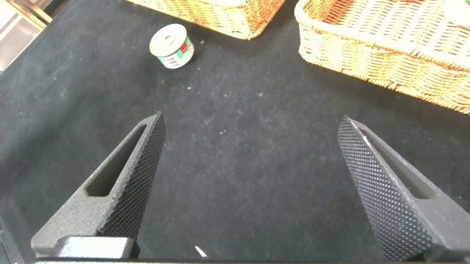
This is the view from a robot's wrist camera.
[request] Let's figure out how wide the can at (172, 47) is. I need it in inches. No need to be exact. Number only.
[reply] 3
